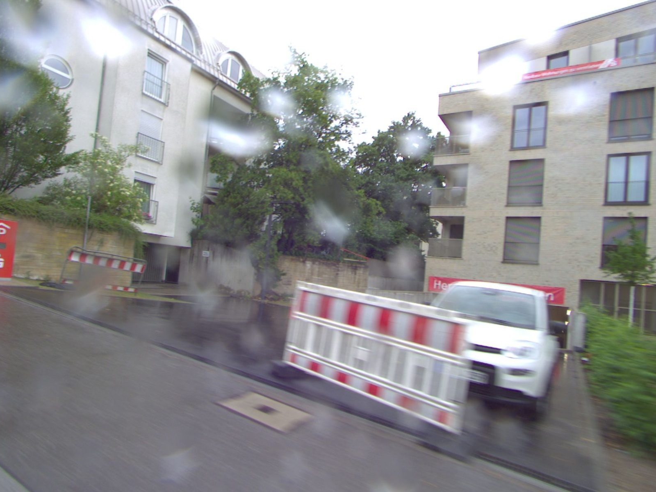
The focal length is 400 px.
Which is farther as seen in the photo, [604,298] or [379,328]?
[604,298]

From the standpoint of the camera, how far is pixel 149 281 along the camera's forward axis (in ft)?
73.4

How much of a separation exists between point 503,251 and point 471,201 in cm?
314

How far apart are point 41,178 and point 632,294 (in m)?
22.5

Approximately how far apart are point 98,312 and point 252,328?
9.05 meters

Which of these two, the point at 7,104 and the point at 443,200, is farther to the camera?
the point at 443,200

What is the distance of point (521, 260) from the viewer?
2141 centimetres

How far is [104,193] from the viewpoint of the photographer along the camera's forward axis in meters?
14.4

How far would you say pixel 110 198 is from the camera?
13688 millimetres

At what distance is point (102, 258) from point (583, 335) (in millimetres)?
15191

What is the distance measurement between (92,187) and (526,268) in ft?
66.1

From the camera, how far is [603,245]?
19.8 m

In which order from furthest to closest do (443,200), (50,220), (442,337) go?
(443,200), (50,220), (442,337)

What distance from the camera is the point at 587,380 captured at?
7.86 meters

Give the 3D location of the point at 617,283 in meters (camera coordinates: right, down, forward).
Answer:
(12.38, 1.58, 17.97)

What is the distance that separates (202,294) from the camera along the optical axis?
1949 centimetres

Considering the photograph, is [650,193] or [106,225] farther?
[650,193]

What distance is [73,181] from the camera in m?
16.6

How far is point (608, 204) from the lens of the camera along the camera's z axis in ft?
65.3

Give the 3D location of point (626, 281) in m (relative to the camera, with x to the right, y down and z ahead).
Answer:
(11.85, 1.35, 16.73)

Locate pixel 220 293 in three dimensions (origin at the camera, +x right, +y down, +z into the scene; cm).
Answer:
(-560, 241, 2074)

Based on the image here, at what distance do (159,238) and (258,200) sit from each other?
5.41 m

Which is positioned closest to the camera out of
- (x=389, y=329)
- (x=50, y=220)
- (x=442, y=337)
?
(x=442, y=337)
